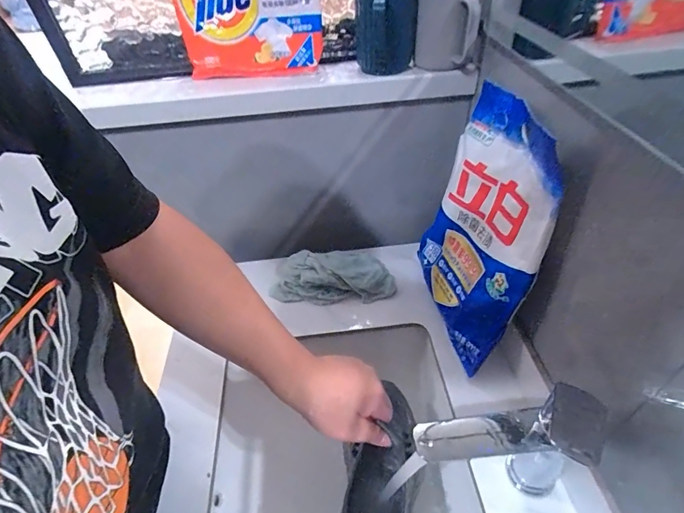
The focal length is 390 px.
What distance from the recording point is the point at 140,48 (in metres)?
0.56

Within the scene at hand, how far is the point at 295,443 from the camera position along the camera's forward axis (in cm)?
66.8

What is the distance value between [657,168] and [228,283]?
0.35 metres

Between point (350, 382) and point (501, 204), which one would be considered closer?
point (350, 382)

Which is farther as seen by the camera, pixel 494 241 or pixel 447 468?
pixel 447 468

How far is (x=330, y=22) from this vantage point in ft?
1.84

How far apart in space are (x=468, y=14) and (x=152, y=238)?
0.43 meters

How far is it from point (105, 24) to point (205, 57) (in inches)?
5.47

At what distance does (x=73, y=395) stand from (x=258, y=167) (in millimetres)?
502

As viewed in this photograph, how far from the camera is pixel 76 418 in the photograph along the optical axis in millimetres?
260

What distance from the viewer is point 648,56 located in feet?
1.66

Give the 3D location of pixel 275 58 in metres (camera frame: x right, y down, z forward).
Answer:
(-0.093, -0.278, 0.543)

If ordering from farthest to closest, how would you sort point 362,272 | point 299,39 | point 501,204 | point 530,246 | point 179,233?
point 362,272, point 299,39, point 501,204, point 530,246, point 179,233

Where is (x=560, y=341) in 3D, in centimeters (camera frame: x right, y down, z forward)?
(24.5, 9.5, 43.4)

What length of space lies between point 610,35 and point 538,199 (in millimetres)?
308

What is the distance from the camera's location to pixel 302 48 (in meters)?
0.53

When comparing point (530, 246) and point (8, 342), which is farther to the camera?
point (530, 246)

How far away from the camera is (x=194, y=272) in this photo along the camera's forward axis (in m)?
0.37

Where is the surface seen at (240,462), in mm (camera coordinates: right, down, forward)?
(-135, 275, 518)

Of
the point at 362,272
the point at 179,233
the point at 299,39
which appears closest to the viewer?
the point at 179,233

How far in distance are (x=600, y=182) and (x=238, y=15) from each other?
1.568 ft

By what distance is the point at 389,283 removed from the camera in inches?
24.61

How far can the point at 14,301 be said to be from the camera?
22.0cm
